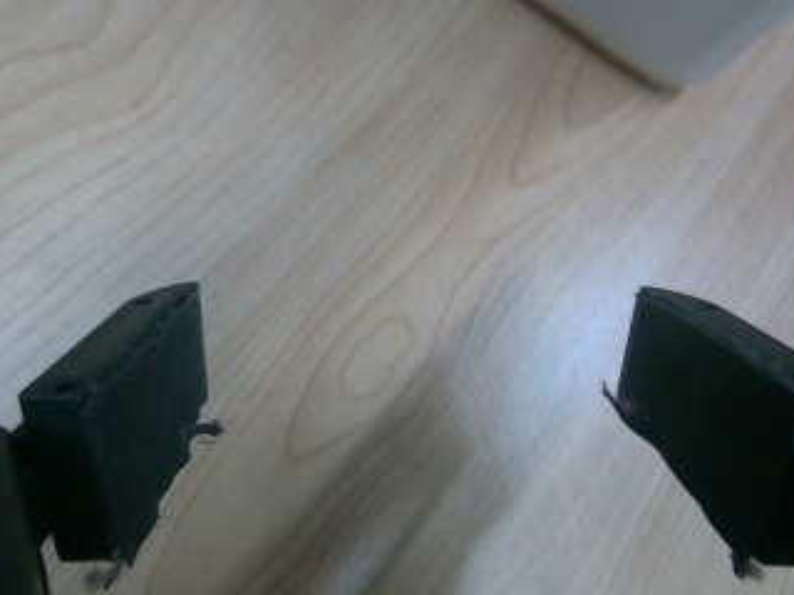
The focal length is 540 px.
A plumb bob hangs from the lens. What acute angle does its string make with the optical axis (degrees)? 20°
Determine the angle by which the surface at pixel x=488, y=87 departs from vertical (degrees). 90°
